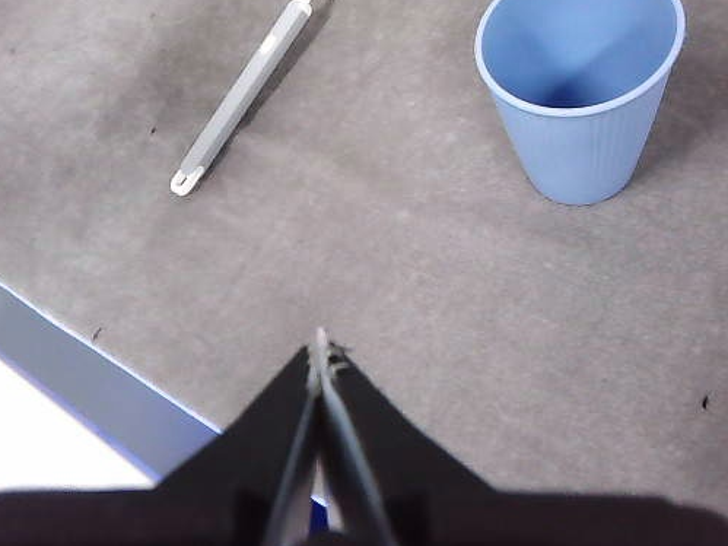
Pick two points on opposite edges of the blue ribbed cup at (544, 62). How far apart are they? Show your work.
Real size ~ 8.1 cm
Edge pixels: (476, 36), (659, 106)
Size in the image = sqrt((659 - 476)**2 + (106 - 36)**2) = 196 px
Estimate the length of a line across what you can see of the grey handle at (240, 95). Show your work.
Real size ~ 16.3 cm
Edge pixels: (176, 191), (304, 1)
Size in the image = sqrt((304 - 176)**2 + (191 - 1)**2) = 229 px
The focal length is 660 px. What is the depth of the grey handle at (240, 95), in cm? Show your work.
Depth = focal length * real size / size in the image = 660 * 16.3 / 229 = 47.0 cm
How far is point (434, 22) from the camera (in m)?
0.442
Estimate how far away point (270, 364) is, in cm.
38.0
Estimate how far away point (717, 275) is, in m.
0.318
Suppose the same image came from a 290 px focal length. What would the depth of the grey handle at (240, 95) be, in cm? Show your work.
Depth = focal length * real size / size in the image = 290 * 16.3 / 229 = 20.6 cm
